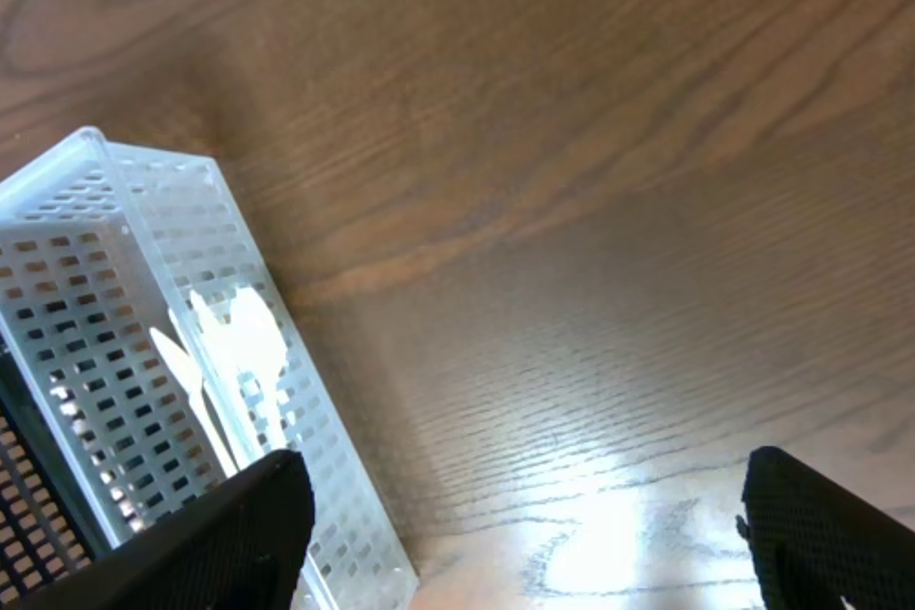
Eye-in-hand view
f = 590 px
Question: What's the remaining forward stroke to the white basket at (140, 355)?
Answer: 26.4cm

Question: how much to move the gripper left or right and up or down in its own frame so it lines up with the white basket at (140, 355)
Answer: left 25.5cm, then down 14.0cm

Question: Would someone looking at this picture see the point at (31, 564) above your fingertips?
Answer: no

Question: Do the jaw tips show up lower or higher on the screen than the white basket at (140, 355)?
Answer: lower

